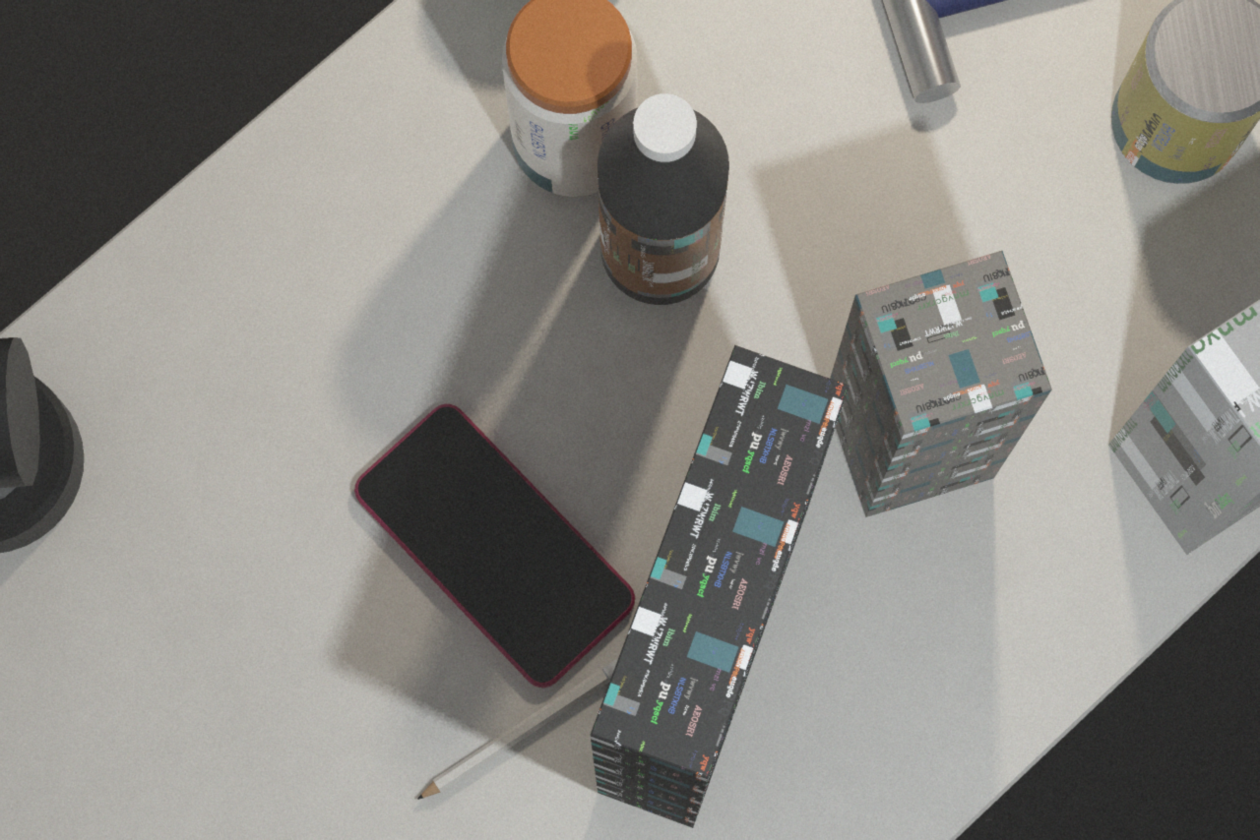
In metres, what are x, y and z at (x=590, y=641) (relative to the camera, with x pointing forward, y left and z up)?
(1.410, 0.021, -0.118)

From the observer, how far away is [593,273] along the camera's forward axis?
1.47 meters

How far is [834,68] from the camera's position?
1492 millimetres

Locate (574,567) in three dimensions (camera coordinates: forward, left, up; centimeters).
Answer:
(141.9, 3.0, -7.9)

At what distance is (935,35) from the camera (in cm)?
147.0

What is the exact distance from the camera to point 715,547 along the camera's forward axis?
114.5 cm

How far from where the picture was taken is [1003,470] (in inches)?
56.68

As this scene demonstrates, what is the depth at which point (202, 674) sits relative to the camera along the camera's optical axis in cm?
141.5

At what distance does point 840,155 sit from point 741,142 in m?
0.06

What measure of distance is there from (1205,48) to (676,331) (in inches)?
12.54

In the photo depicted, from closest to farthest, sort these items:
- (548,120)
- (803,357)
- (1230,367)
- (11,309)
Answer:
(1230,367) < (548,120) < (803,357) < (11,309)

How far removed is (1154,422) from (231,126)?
1251 mm

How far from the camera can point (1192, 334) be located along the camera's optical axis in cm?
145.7

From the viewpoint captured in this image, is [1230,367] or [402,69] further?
[402,69]

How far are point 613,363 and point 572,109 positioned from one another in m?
0.17

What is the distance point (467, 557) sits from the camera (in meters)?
1.42

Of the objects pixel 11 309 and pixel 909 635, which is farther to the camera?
pixel 11 309

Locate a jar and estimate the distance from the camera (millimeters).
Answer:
(567, 89), 1334 millimeters
